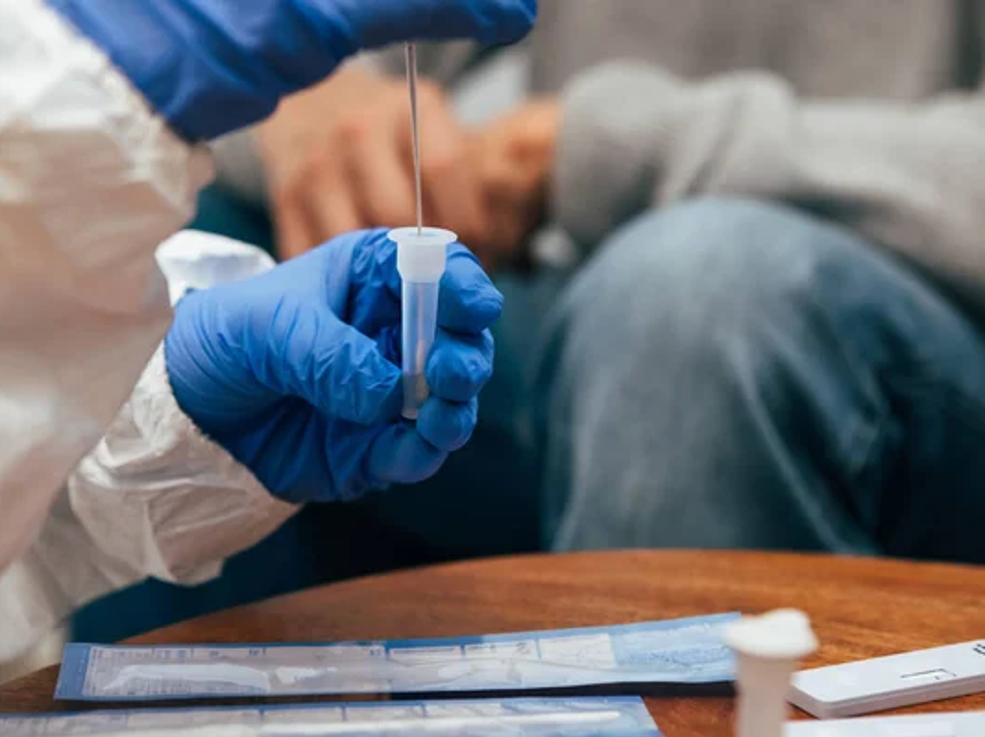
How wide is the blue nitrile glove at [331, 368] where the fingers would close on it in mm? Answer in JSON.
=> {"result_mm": 103}
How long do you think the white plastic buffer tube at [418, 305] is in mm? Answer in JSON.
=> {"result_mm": 58}
